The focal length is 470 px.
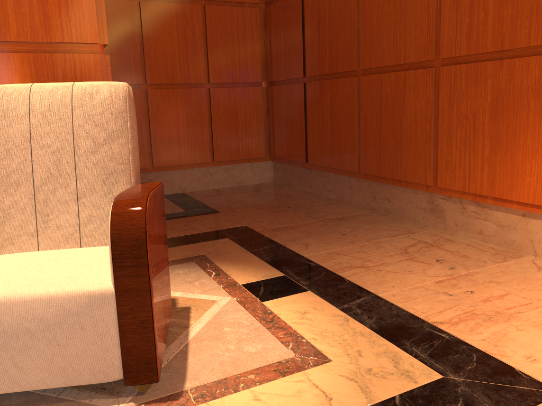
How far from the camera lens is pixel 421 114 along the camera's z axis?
3.07 metres

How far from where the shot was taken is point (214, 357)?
1.62m

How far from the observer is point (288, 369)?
1530mm

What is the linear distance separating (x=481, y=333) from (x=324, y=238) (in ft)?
4.49

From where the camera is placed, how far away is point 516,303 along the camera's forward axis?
1.95m

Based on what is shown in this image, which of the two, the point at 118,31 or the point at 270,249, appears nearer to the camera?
the point at 270,249

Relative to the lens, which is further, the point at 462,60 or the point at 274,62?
the point at 274,62

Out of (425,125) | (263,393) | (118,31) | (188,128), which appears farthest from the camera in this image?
(188,128)

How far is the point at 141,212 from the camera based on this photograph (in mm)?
1365

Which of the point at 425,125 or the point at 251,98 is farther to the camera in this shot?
the point at 251,98

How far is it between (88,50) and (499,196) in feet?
7.48

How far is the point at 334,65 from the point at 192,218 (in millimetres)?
1701

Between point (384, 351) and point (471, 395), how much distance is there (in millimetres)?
323

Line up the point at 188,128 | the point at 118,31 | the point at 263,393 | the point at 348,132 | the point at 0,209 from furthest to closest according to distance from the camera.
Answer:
the point at 188,128 > the point at 118,31 > the point at 348,132 > the point at 0,209 > the point at 263,393

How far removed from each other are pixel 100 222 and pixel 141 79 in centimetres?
301

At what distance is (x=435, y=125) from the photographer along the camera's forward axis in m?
2.99

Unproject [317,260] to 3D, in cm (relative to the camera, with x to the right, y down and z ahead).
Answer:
(25, 42, 257)

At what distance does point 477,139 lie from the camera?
270 centimetres

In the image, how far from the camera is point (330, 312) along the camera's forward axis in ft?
6.35

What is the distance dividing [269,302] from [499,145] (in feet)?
5.07

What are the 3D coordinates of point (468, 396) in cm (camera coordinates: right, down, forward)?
(57, 61, 136)

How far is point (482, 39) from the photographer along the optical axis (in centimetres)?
260

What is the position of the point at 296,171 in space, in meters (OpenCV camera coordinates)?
(0.26, -0.13, 4.76)
